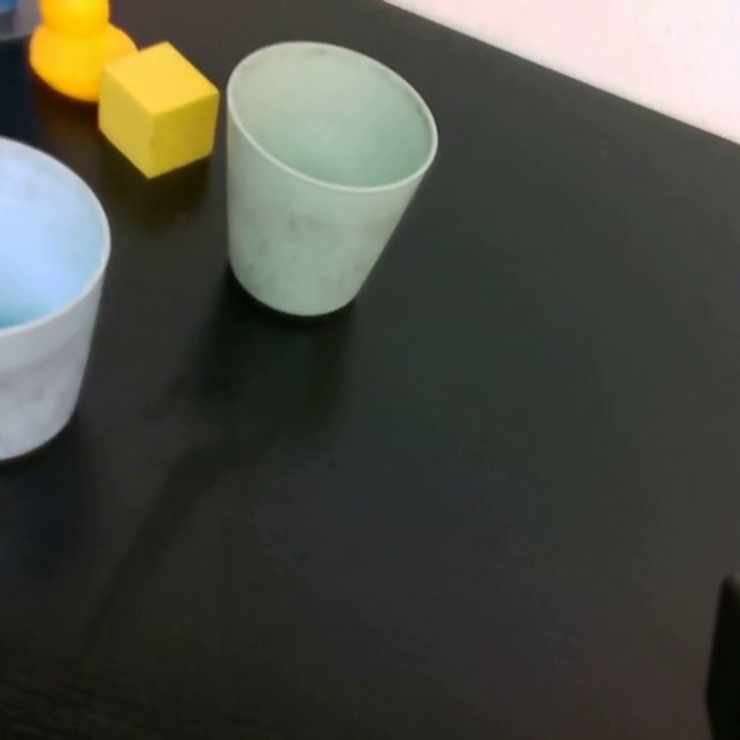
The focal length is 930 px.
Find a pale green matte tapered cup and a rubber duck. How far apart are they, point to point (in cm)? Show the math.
Pale green matte tapered cup: pixel (332, 134), depth ≈ 39.7 cm
Rubber duck: pixel (74, 39), depth ≈ 42.9 cm
Gap across the image ≈ 13.0 cm
Depth gap = 42.9 − 39.7 = 3.2 cm
Straight-line distance = √(gap across the image² + depth gap²) = √(13.0² + 3.2²) = 13.4 cm
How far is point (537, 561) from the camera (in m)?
0.362
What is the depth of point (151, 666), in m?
0.297
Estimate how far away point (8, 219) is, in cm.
30.5
